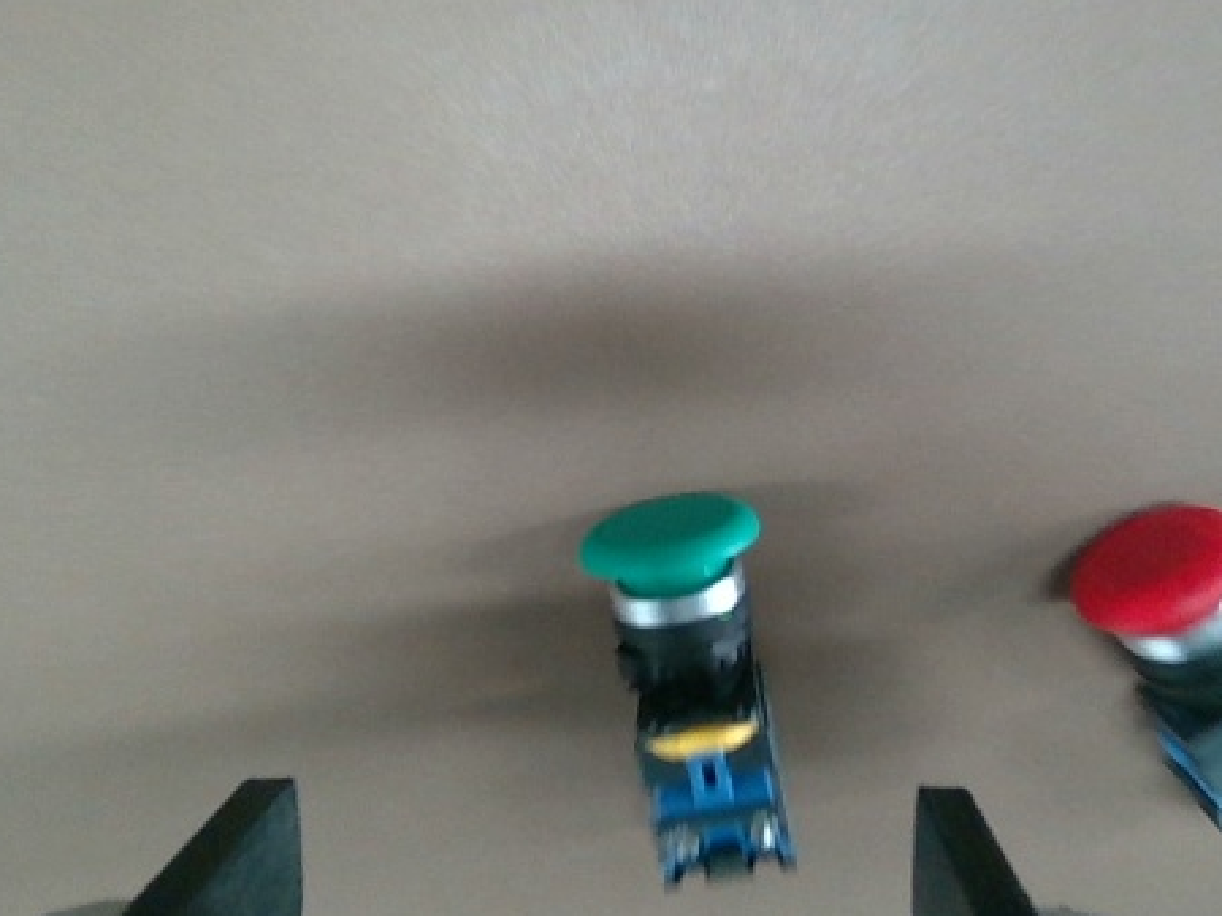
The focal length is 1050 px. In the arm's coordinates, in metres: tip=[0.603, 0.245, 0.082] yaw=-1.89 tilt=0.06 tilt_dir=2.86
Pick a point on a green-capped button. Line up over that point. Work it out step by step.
Green-capped button: at (665, 548)
Where the gripper would land: (632, 665)
Error right in the picture ~ 0.006 m
Error up in the picture ~ 0.025 m
Picture right, in the arm's axes = (cos(yaw), sin(yaw)) = (cos(-1.89), sin(-1.89)) = (-0.314, -0.949)
Picture up, in the arm's axes = (-sin(yaw), cos(yaw)) = (0.949, -0.314)
Move = error right * picture right + error up * picture up = 0.006 * (-0.314, -0.949) + 0.025 * (0.949, -0.314) = (0.022, -0.014) m
Goal = tip + move = (0.603, 0.245) + (0.022, -0.014) = (0.625, 0.231) m
Distance to move = sqrt(0.022**2 + (-0.014)**2) = 0.026 m
Lined up already (within 0.02 m)? 0.026 >= 0.02, so no
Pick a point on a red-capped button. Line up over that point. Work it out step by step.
Red-capped button: at (1163, 565)
Where the gripper would land: (632, 665)
Error right in the picture ~ 0.115 m
Error up in the picture ~ 0.019 m
Picture right, in the arm's axes = (cos(yaw), sin(yaw)) = (cos(-1.89), sin(-1.89)) = (-0.314, -0.949)
Picture up, in the arm's axes = (-sin(yaw), cos(yaw)) = (0.949, -0.314)
Move = error right * picture right + error up * picture up = 0.115 * (-0.314, -0.949) + 0.019 * (0.949, -0.314) = (-0.018, -0.115) m
Goal = tip + move = (0.603, 0.245) + (-0.018, -0.115) = (0.585, 0.130) m
Distance to move = sqrt((-0.018)**2 + (-0.115)**2) = 0.116 m
Lined up already (within 0.02 m)? 0.116 >= 0.02, so no
